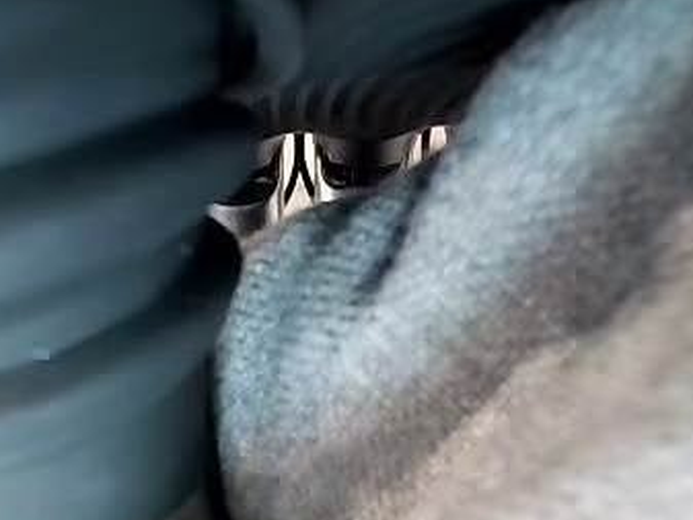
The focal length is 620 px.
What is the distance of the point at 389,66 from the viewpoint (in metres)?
0.077

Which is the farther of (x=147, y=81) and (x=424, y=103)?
(x=424, y=103)

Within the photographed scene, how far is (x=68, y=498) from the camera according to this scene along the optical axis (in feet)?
0.182

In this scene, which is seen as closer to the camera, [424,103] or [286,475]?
[286,475]

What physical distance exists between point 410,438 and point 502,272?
19 millimetres

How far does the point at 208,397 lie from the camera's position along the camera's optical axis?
0.214 ft

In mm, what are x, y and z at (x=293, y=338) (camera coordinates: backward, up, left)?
(-67, -8, 6)

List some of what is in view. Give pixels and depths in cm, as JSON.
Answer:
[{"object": "cushion", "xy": [640, 467], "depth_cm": 4.8}]

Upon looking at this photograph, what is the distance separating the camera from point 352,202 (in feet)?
0.242

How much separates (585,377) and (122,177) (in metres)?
0.043

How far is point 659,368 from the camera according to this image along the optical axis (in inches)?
2.00

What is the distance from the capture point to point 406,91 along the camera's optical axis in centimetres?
8.1

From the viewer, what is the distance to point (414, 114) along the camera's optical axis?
85 mm

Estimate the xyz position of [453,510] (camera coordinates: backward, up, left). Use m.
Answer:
(-0.056, -0.023, -0.010)

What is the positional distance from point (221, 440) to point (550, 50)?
0.052 m

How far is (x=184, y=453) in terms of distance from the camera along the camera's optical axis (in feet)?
0.198

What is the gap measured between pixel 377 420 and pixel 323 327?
0.45 inches
